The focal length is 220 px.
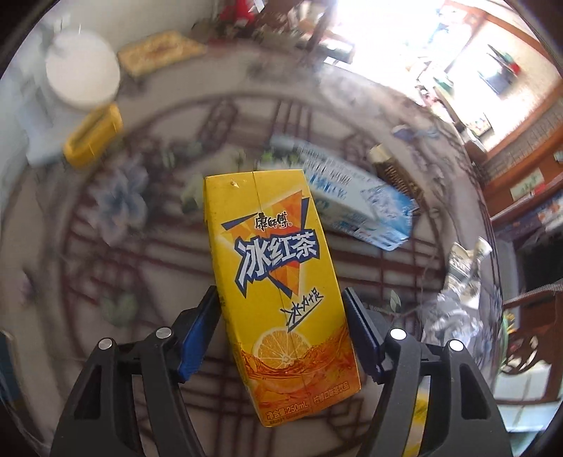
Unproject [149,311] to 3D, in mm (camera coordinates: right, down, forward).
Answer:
(-101, 57, 137)

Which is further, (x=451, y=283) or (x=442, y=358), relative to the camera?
(x=451, y=283)

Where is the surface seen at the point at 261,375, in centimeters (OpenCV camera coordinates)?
(-0.9, 5.8, 7.7)

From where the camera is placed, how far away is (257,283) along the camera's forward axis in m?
0.093

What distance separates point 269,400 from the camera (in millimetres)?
74

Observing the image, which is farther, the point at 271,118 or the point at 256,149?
the point at 271,118

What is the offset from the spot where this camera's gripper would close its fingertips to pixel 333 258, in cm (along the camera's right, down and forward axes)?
(4.5, -1.6, 5.5)

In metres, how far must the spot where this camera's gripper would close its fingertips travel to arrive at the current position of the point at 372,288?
0.100

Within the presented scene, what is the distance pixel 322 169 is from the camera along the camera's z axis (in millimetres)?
170

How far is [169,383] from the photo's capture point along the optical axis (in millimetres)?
47

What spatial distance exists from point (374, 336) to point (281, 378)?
0.043m

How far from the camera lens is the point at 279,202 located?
0.109 metres

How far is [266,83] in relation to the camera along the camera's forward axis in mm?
265

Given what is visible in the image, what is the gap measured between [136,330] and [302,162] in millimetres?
189

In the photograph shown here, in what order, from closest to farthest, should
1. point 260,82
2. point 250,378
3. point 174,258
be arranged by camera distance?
point 250,378
point 174,258
point 260,82

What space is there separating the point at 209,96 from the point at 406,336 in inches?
12.33

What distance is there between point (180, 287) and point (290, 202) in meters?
0.106

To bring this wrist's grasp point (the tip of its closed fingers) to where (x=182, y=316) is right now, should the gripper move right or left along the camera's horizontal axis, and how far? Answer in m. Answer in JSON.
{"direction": "left", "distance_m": 0.041}

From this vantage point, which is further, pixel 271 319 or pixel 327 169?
pixel 327 169

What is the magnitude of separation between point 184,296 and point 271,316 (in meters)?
0.091

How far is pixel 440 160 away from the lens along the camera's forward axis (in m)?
0.305

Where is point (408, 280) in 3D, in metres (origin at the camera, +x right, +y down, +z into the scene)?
(0.133, 0.045, 0.195)

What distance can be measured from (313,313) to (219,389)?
0.105 metres

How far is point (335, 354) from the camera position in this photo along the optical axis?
0.290 feet

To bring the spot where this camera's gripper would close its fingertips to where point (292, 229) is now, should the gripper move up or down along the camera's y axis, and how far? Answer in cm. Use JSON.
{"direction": "up", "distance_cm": 3.9}

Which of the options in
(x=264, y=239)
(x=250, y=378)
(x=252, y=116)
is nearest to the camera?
(x=250, y=378)

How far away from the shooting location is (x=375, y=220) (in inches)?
6.46
